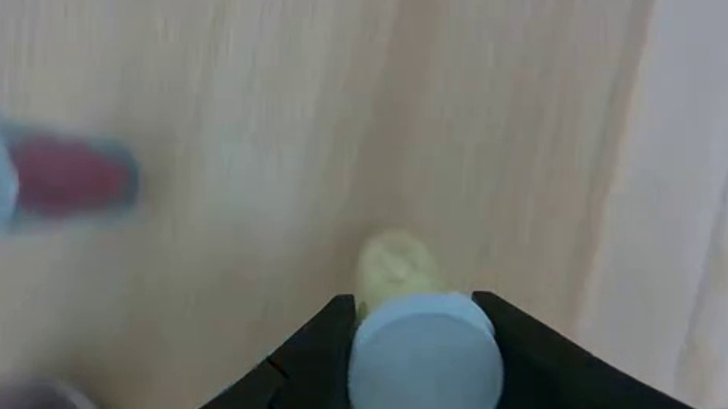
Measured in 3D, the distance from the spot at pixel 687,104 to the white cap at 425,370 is 16.4cm.
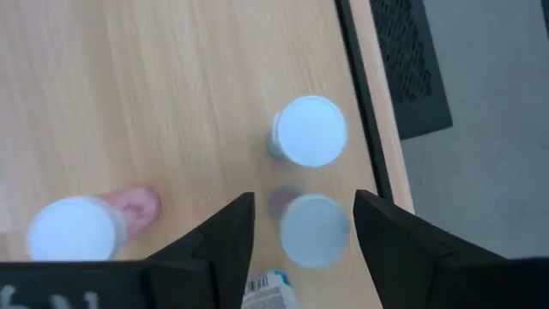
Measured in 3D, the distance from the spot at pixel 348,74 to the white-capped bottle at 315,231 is 10.5cm.
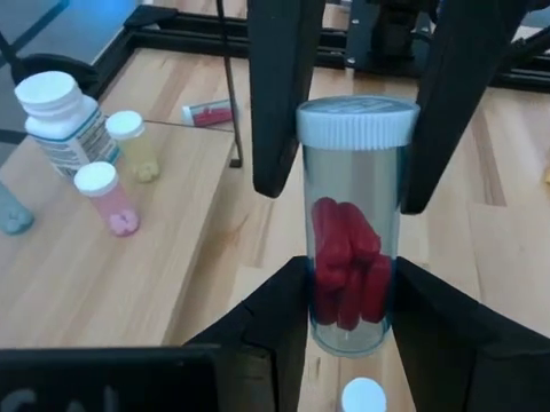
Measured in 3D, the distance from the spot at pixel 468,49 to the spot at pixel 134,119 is 27.8cm.
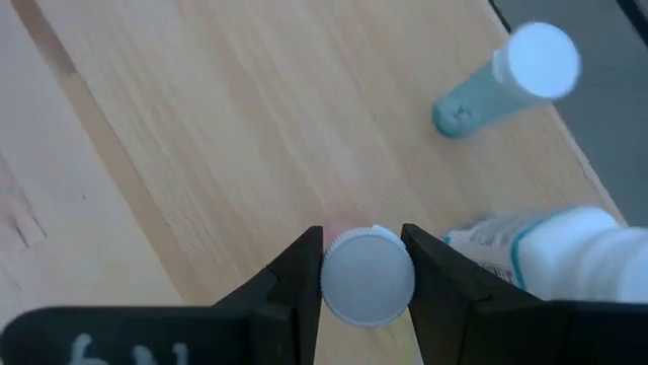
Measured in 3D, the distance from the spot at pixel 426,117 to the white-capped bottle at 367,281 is 10.6cm.
